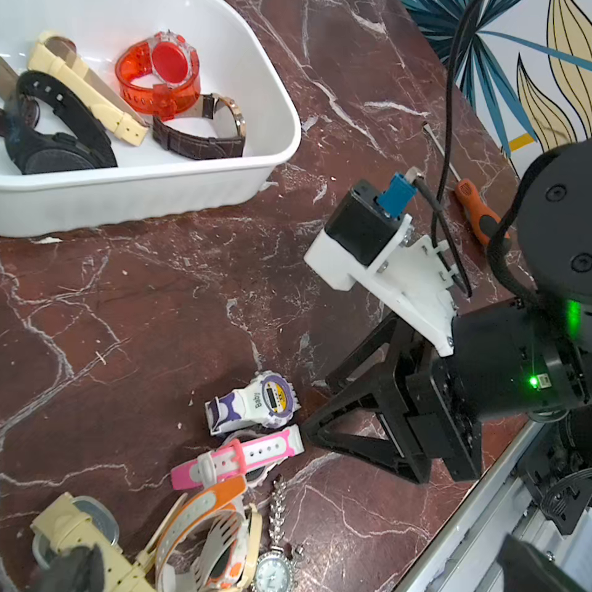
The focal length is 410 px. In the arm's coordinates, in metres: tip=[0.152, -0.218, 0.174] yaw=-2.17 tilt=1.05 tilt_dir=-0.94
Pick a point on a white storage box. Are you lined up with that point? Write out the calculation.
White storage box: at (106, 5)
Going straight down, the gripper lands at: (160, 561)
Offset right in the image ~ -0.094 m
Offset up in the image ~ 0.334 m
Image right, in the arm's axes = (cos(yaw), sin(yaw)) = (cos(-2.17), sin(-2.17)) = (-0.564, -0.826)
Image up, in the arm's axes = (-sin(yaw), cos(yaw)) = (0.826, -0.564)
Move = offset right * image right + offset up * image up = -0.094 * (-0.564, -0.826) + 0.334 * (0.826, -0.564) = (0.329, -0.111) m
Goal = tip + move = (0.152, -0.218) + (0.329, -0.111) = (0.481, -0.329) m
Distance to move = sqrt(0.329**2 + (-0.111)**2) = 0.347 m
Lined up (within 0.02 m)? 0.347 >= 0.02, so no
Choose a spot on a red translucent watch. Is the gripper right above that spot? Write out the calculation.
Red translucent watch: at (163, 56)
Going straight down, the gripper lands at: (160, 561)
Offset right in the image ~ -0.049 m
Offset up in the image ~ 0.335 m
Image right, in the arm's axes = (cos(yaw), sin(yaw)) = (cos(-2.17), sin(-2.17)) = (-0.564, -0.826)
Image up, in the arm's axes = (-sin(yaw), cos(yaw)) = (0.826, -0.564)
Move = offset right * image right + offset up * image up = -0.049 * (-0.564, -0.826) + 0.335 * (0.826, -0.564) = (0.304, -0.148) m
Goal = tip + move = (0.152, -0.218) + (0.304, -0.148) = (0.456, -0.366) m
Distance to move = sqrt(0.304**2 + (-0.148)**2) = 0.338 m
Lined up (within 0.02 m)? 0.338 >= 0.02, so no
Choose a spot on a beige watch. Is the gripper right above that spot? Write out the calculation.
Beige watch: at (56, 59)
Going straight down, the gripper lands at: (160, 561)
Offset right in the image ~ -0.110 m
Offset up in the image ~ 0.271 m
Image right, in the arm's axes = (cos(yaw), sin(yaw)) = (cos(-2.17), sin(-2.17)) = (-0.564, -0.826)
Image up, in the arm's axes = (-sin(yaw), cos(yaw)) = (0.826, -0.564)
Move = offset right * image right + offset up * image up = -0.110 * (-0.564, -0.826) + 0.271 * (0.826, -0.564) = (0.286, -0.062) m
Goal = tip + move = (0.152, -0.218) + (0.286, -0.062) = (0.438, -0.280) m
Distance to move = sqrt(0.286**2 + (-0.062)**2) = 0.293 m
Lined up (within 0.02 m)? 0.293 >= 0.02, so no
